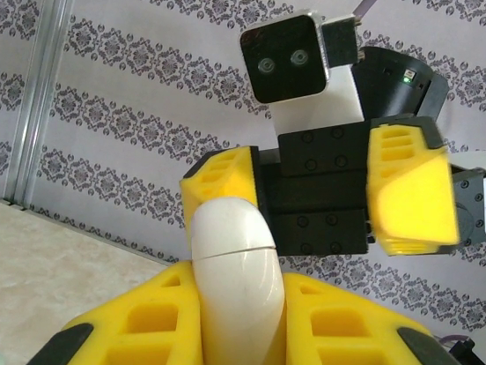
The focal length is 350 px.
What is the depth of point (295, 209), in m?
0.193
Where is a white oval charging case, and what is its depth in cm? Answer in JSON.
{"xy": [234, 278], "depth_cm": 7.8}
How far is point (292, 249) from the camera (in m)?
0.192
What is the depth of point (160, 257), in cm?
73.1
